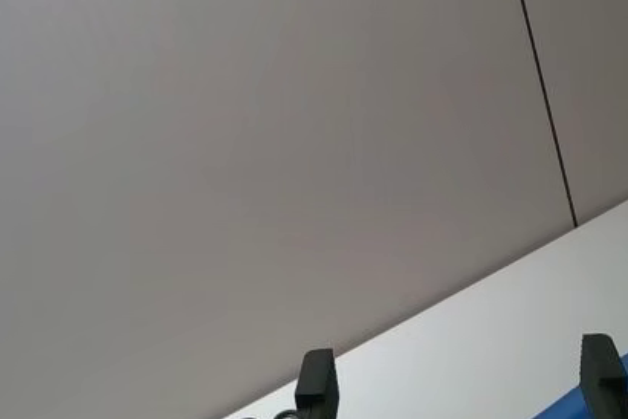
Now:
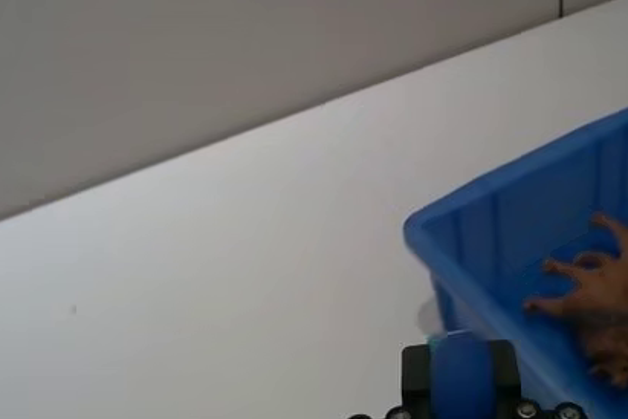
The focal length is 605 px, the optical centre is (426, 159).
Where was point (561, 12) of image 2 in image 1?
[575, 221]
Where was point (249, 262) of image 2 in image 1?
out of view
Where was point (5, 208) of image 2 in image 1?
out of view
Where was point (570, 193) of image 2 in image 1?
out of view
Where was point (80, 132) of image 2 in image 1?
[114, 415]
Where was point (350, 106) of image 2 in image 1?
[374, 351]
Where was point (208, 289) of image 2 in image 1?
out of view
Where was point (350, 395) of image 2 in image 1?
out of view
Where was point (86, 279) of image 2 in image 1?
out of view
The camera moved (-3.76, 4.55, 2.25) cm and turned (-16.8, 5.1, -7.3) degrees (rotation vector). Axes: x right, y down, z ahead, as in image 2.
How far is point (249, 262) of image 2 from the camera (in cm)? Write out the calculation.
Match in image 1: out of view, so can't triangulate
Depth by eye ≈ 37.0 cm
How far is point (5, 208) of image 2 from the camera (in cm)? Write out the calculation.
Match in image 1: out of view, so can't triangulate
Depth by eye ≈ 43.4 cm
